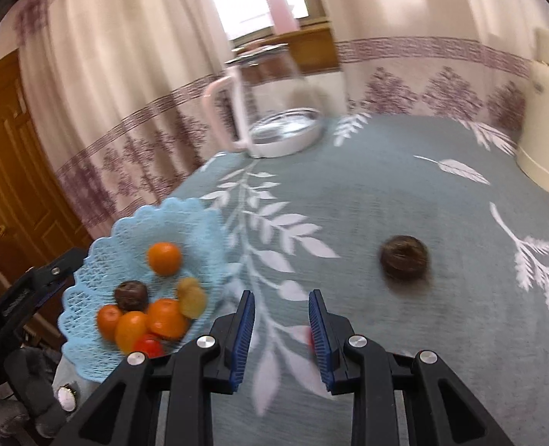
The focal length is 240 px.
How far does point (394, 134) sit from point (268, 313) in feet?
1.126

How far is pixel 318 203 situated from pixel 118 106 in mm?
771

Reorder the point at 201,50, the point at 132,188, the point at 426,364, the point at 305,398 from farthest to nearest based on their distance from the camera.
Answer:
the point at 132,188, the point at 201,50, the point at 305,398, the point at 426,364

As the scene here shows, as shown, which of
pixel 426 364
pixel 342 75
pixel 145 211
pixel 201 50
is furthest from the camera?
pixel 201 50

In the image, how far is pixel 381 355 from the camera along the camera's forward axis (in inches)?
2.46

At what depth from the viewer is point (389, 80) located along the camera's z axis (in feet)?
1.320

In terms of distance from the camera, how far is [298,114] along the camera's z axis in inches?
15.43

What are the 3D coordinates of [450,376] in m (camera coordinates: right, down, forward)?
(0.055, 0.047, 0.046)

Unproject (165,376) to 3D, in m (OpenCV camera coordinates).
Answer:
(-0.036, 0.049, 0.059)

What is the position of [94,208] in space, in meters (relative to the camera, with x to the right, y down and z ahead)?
(-1.103, -0.104, 1.136)

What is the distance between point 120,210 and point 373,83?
1.257 metres

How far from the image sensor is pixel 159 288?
23.2 cm

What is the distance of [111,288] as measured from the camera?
0.233 metres

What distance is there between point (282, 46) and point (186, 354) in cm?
40.1

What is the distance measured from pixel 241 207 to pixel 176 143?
0.528 metres

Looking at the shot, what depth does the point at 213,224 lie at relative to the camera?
21.7 cm

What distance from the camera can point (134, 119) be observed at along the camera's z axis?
0.643 metres

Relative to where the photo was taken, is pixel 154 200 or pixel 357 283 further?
pixel 154 200

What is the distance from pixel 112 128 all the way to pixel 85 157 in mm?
470

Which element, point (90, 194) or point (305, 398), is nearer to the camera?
point (305, 398)

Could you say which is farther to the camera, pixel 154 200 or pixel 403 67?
pixel 154 200

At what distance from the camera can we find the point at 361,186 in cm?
26.4

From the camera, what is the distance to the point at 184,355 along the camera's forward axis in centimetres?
6.5
